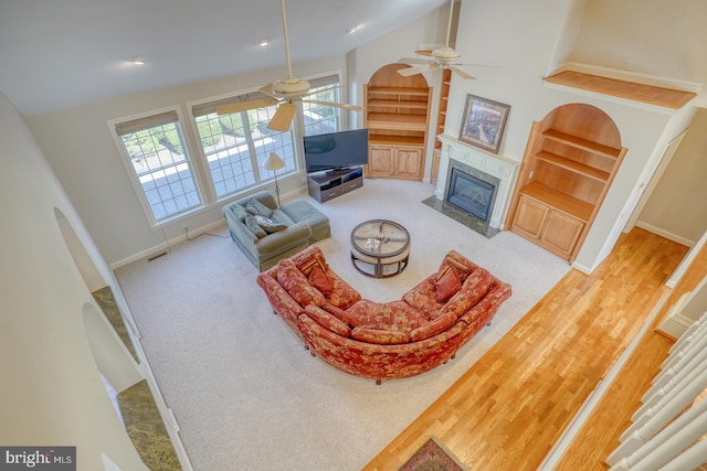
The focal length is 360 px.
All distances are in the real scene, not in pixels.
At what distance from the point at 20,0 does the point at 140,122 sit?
356cm

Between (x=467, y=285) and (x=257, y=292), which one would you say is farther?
(x=257, y=292)

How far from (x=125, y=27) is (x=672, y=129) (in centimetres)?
657

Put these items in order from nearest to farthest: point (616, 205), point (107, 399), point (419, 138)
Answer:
point (107, 399) → point (616, 205) → point (419, 138)

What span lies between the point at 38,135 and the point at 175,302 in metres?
2.96

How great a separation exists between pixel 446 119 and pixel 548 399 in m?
5.09

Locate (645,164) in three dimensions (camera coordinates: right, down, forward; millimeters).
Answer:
(4002, -968, 4930)

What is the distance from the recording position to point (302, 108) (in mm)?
7645

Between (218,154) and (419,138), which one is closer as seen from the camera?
(218,154)

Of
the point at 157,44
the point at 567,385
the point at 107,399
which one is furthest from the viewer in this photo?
the point at 567,385

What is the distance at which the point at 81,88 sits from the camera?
14.4 ft

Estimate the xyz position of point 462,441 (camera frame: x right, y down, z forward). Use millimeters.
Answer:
(1202, 2282, 3977)

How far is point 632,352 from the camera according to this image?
2.53 m

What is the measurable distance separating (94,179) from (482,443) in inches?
258

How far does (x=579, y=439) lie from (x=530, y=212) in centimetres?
520

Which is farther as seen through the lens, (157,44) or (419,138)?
(419,138)

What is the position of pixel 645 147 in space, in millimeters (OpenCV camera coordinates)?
(3938, -1191, 4852)

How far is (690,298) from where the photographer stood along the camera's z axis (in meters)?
2.59

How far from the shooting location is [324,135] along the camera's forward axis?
7449mm

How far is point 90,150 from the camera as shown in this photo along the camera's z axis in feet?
17.8

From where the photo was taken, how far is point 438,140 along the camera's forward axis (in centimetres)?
795

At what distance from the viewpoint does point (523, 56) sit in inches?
217

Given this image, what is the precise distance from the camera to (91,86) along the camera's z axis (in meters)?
4.43
